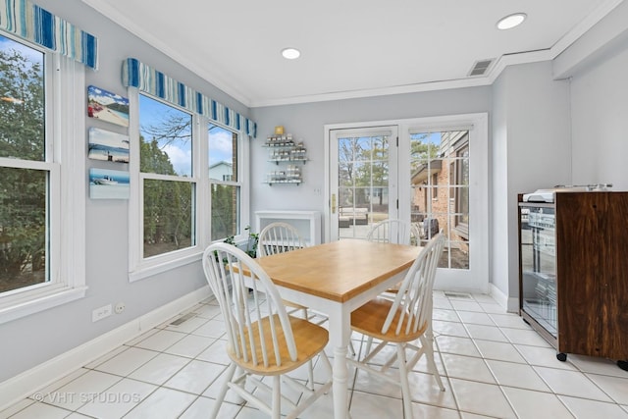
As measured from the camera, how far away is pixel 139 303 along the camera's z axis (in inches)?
92.9

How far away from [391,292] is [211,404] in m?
1.37

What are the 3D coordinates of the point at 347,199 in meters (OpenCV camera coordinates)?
(0.46, -0.13, 3.82)

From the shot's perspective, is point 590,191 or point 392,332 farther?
point 590,191

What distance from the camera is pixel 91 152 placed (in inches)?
77.2

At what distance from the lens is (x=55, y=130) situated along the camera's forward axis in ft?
5.98

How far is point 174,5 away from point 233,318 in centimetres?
224

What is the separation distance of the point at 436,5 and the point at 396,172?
1870 millimetres

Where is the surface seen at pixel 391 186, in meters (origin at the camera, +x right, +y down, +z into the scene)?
(1.00, -0.29, 3.64)

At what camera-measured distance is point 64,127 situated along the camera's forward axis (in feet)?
6.02

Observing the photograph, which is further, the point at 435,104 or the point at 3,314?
the point at 435,104

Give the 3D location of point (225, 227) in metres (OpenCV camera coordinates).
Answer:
(-1.15, 0.23, 3.65)

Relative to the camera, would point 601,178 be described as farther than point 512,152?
No

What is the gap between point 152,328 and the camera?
2439mm

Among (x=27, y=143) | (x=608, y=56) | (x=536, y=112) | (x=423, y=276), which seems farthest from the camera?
(x=536, y=112)

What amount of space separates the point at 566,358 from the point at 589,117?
2.00 meters

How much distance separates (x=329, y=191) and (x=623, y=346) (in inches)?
115

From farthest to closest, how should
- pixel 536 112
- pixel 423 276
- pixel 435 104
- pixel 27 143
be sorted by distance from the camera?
pixel 435 104, pixel 536 112, pixel 27 143, pixel 423 276

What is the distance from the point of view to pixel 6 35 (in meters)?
1.61

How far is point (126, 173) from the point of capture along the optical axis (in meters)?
2.20

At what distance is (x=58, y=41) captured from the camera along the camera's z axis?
171 centimetres

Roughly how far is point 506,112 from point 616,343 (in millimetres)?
2093

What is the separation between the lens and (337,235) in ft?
12.5
